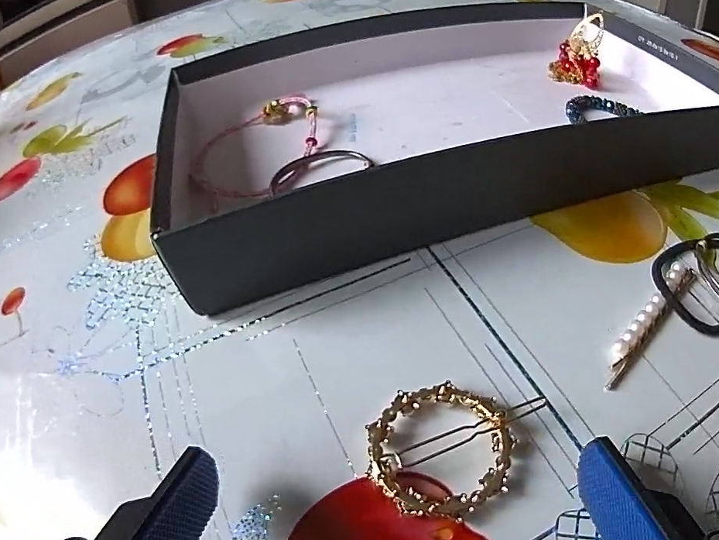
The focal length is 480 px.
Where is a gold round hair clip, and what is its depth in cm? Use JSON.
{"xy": [384, 462], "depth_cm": 12.3}
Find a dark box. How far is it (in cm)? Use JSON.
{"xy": [448, 95], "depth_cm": 24.9}
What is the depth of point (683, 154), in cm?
18.7
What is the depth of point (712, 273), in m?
0.161
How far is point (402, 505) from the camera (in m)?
0.116
